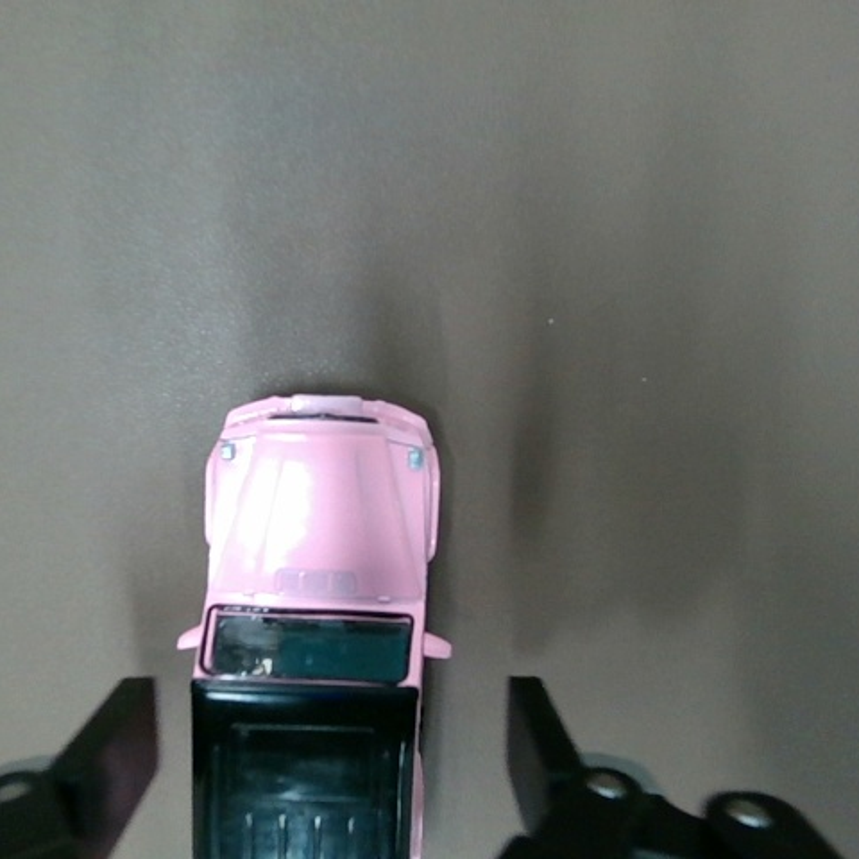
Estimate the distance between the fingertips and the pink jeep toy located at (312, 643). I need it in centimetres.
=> Close to 4.2 centimetres.
